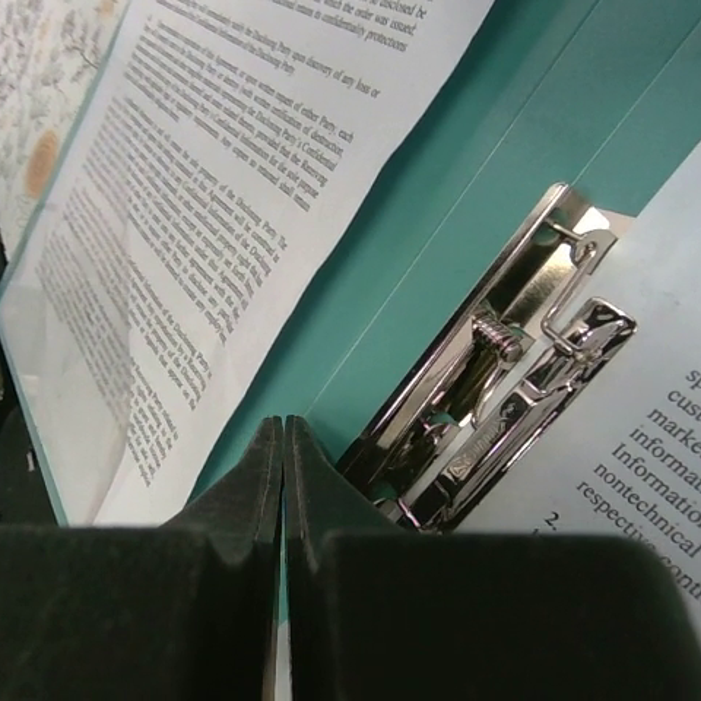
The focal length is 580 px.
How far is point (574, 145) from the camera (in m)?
0.118
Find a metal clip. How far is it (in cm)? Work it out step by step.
Pixel: (428, 451)
Edges: (445, 325), (558, 413)
Apparent span = √((558 − 445)² + (413 − 325)²) = 143 px
Physical span ≈ 2.9 cm
Depth = focal length × physical span ÷ apparent span = 580 × 2.9 ÷ 143 = 11.8 cm
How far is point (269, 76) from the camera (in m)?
0.193
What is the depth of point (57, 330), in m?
0.272
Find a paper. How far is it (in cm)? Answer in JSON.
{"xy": [649, 459], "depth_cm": 9.9}
